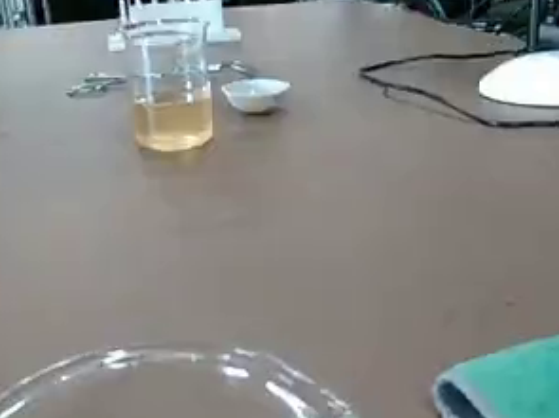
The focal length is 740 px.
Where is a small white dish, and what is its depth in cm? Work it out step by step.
Location: (252, 95)
Edge pixels: (226, 95), (283, 95)
Apparent span = 283 − 226 = 57 px
Real span ≈ 5.6 cm
Distance from the camera = focal length × real span / apparent span = 740 × 5.6 / 57 = 72.7 cm
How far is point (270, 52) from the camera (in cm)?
109.2
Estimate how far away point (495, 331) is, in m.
0.330
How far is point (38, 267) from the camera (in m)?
0.429
